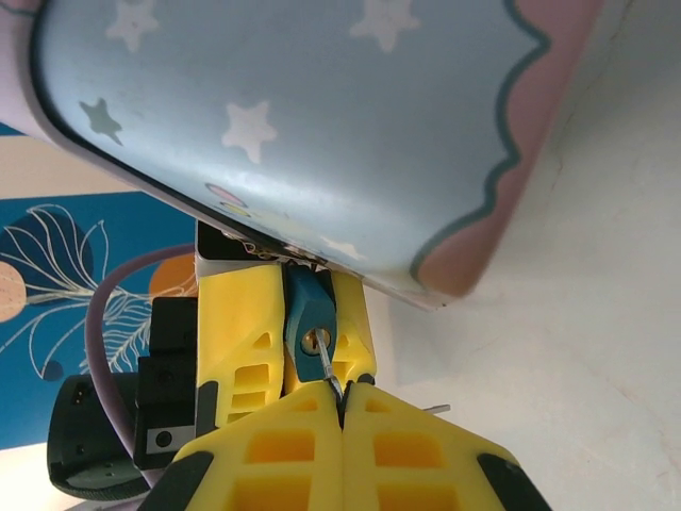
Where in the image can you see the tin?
[297, 106]

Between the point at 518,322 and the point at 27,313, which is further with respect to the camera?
the point at 27,313

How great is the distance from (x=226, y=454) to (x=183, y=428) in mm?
118

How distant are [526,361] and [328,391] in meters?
0.173

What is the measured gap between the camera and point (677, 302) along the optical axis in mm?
139

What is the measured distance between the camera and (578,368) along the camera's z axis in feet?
0.607

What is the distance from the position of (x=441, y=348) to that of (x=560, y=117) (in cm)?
19.6

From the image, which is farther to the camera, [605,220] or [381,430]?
[605,220]

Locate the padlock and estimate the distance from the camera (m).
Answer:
(301, 314), 0.108 m

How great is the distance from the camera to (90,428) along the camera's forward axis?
0.208m

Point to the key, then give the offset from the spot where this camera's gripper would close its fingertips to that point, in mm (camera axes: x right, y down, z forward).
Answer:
(325, 352), offset (-5, -7, 20)

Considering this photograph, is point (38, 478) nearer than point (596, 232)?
No

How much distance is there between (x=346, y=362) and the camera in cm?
12.5

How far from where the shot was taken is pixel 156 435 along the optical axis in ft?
0.524

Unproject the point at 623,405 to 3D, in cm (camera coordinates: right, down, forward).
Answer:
(11.3, 6.0, 16.3)

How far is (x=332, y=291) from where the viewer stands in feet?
0.398

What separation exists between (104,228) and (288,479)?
782 millimetres

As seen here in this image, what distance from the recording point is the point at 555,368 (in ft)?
0.655

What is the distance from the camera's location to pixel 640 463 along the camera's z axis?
0.520 feet

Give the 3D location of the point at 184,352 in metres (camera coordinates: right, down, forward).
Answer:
(-0.063, 0.041, 0.171)
